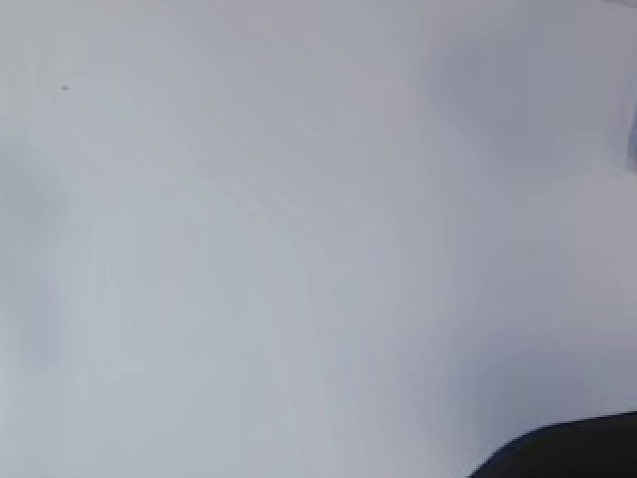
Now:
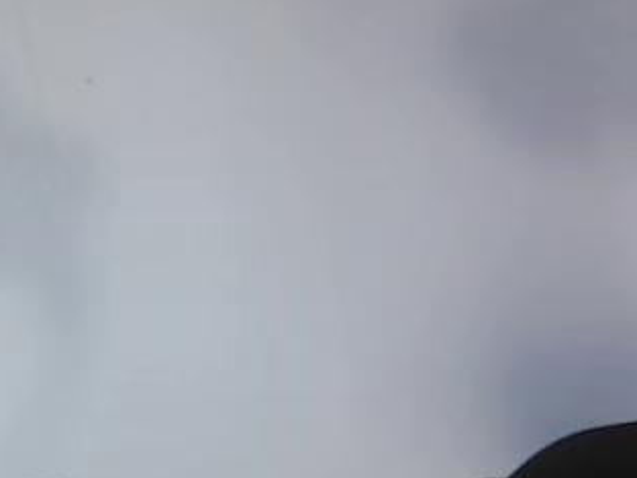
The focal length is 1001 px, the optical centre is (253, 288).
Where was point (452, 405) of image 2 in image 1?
[417, 402]
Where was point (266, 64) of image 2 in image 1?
[235, 72]
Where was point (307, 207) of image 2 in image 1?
[275, 210]
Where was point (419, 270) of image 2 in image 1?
[384, 271]
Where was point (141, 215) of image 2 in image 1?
[114, 218]
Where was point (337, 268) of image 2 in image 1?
[305, 269]
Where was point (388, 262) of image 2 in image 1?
[354, 263]
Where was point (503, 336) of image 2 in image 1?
[465, 334]
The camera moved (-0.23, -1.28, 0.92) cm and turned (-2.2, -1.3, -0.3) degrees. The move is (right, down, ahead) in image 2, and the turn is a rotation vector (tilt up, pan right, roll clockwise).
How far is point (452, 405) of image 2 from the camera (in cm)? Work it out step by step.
In image 1: (417, 402)
Lens distortion: small
Without the rotation = (417, 402) rotated by (2.2, 1.3, 0.3) degrees = (439, 365)
Parallax in y = 365 - 405 = -40 px
Pixels from centre = 365 - 288 = 77 px
Depth = (focal length * move down - pixels from centre * move ahead) / parallax = (1001 * (-1.28) - 77 * 0.92) / (-40) = (-1281.28 - 70.84) / (-40) = -1352.12 / (-40) = 33.8 cm
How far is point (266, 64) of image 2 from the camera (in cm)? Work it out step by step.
In image 1: (235, 72)
Lens distortion: small
Without the rotation = (235, 72) rotated by (2.2, 1.3, 0.3) degrees = (259, 31)
Parallax in y = 31 - 64 = -33 px
Pixels from centre = 31 - 288 = -257 px
Depth = (focal length * move down - pixels from centre * move ahead) / parallax = (1001 * (-1.28) - (-257) * 0.92) / (-33) = (-1281.28 - (-236.44)) / (-33) = -1044.84 / (-33) = 31.7 cm
